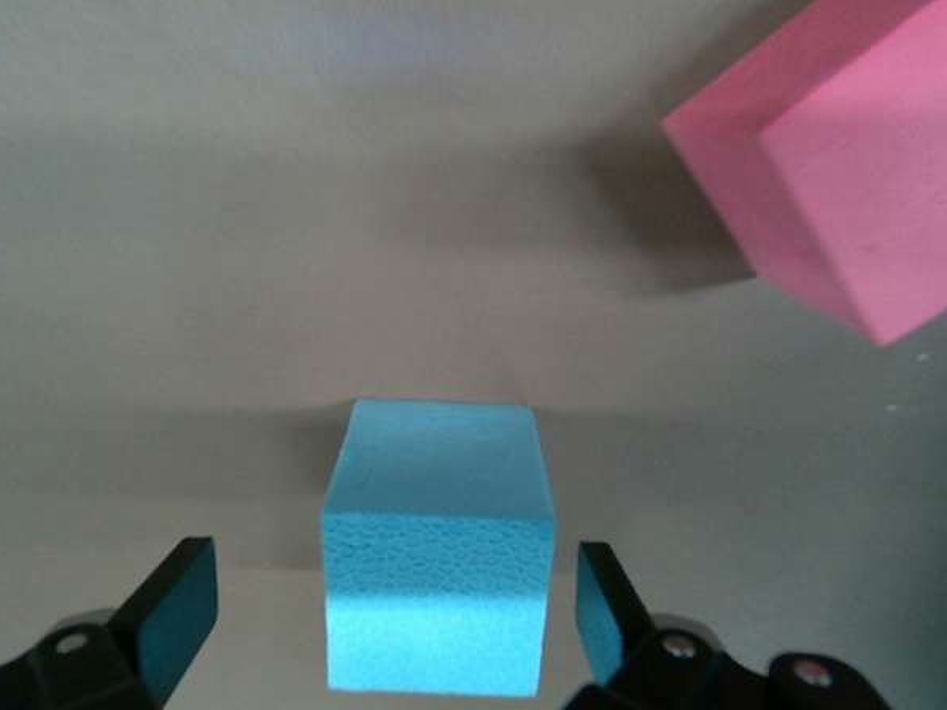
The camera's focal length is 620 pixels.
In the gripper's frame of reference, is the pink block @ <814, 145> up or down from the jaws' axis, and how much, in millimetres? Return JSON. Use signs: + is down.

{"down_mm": -101}

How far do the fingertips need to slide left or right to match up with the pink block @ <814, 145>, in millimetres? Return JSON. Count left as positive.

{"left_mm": -86}

